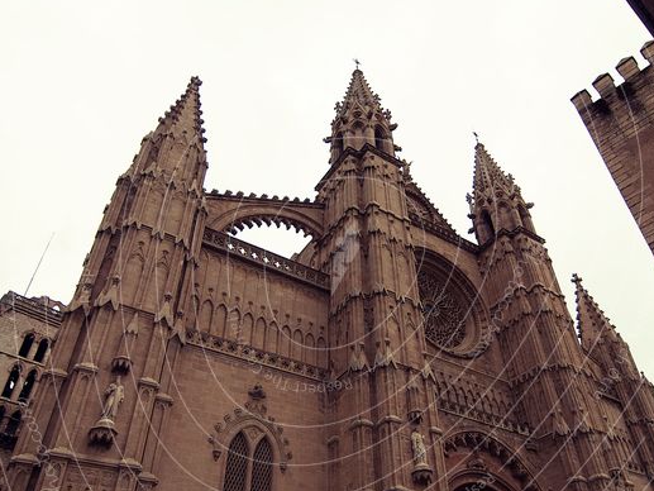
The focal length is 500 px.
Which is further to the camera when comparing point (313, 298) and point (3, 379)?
point (3, 379)

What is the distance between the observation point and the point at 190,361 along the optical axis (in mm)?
14688

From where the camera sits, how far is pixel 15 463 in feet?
34.8

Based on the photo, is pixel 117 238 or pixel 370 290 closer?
pixel 117 238

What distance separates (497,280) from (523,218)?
5.71 m

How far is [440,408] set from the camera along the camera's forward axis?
701 inches

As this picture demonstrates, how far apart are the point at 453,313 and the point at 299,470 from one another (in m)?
12.6

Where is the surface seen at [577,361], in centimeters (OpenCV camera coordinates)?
(1124, 520, 2167)

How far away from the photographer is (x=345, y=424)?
50.5 feet

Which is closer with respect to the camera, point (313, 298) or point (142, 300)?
point (142, 300)

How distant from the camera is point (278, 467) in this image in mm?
14145

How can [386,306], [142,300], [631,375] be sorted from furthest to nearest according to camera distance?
[631,375], [386,306], [142,300]

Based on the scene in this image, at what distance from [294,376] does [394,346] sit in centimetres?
351

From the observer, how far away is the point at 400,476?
1359 cm

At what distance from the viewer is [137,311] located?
44.9 ft

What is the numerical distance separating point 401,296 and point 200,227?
763 cm

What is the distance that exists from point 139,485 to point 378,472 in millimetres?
6500

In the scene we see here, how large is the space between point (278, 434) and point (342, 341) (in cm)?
439

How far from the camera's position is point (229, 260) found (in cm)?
1840

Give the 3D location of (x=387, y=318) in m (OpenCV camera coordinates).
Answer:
(2.14, 2.58, 17.33)

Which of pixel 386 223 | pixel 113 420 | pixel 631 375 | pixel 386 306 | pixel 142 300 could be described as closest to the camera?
pixel 113 420

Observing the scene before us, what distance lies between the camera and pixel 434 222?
93.6 ft

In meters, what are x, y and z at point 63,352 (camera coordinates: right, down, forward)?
(-6.62, 2.72, 12.65)
